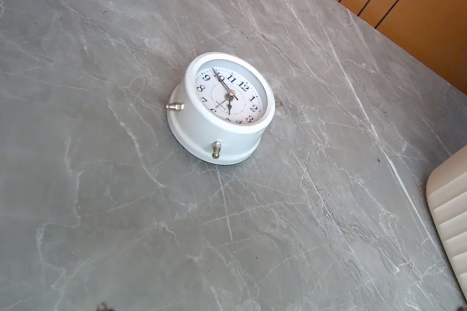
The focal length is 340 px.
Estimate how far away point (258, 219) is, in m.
0.292
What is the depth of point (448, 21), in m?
0.531
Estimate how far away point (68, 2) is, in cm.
31.6
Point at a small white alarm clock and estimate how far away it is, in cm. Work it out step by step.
Position in the image: (223, 101)
Edge pixels: (194, 155), (246, 62)
Apparent span = √((246 − 194)² + (155 − 62)²) = 107 px
True span ≈ 9.2 cm
Distance = focal length × true span / apparent span = 340 × 9.2 / 107 = 29.2 cm
